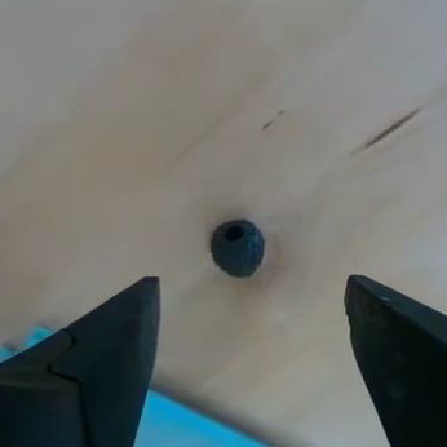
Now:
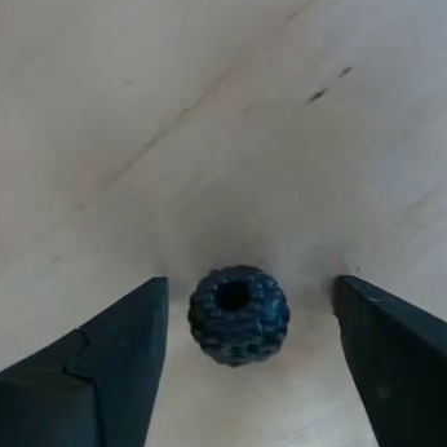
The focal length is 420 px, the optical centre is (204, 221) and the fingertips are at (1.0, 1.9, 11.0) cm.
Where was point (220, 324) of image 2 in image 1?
[228, 249]
